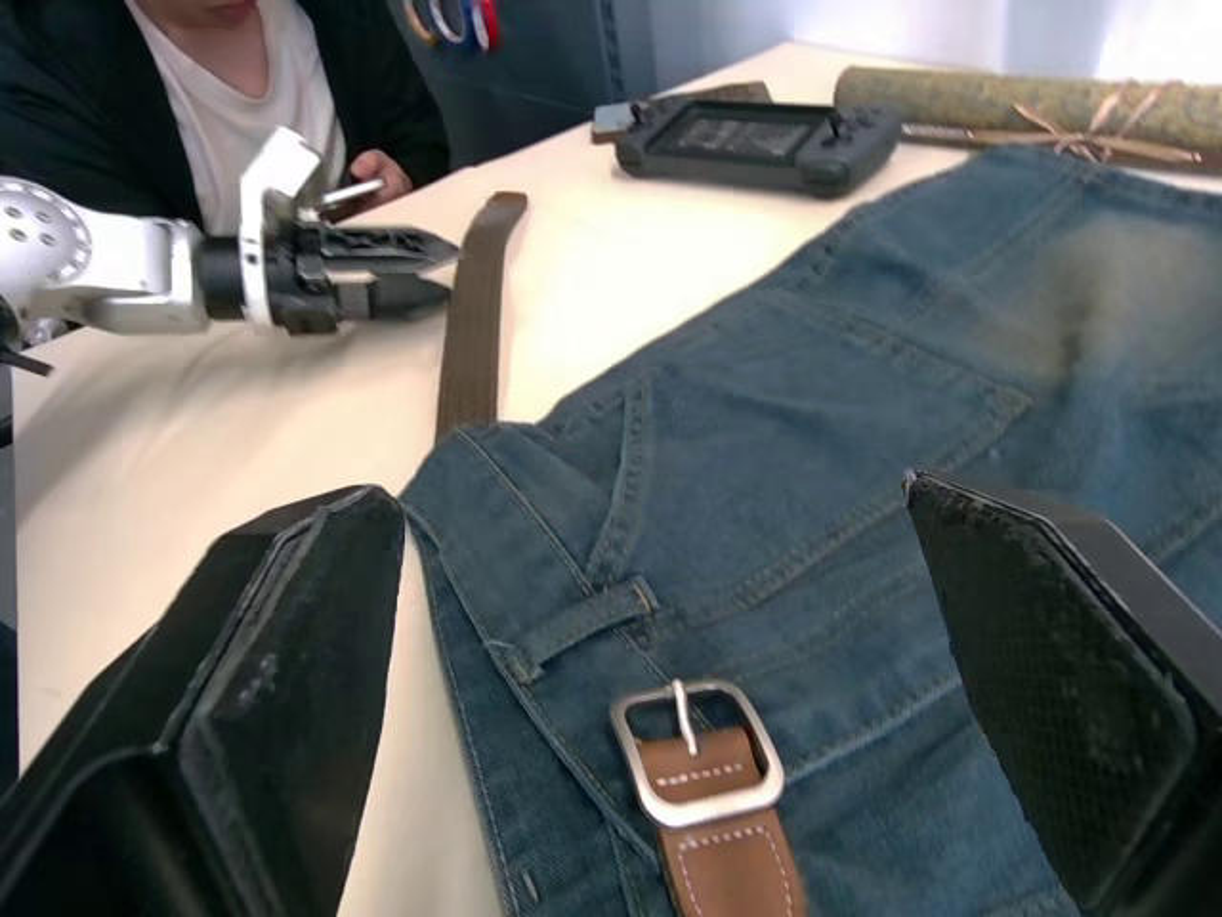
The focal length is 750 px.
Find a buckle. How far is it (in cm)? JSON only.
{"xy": [757, 797], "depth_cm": 19.7}
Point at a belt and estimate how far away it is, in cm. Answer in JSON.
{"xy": [707, 793], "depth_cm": 19.9}
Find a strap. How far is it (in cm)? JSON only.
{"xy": [472, 325], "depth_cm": 44.4}
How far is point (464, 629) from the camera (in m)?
0.272
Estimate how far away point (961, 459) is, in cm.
29.3
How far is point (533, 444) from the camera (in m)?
0.318
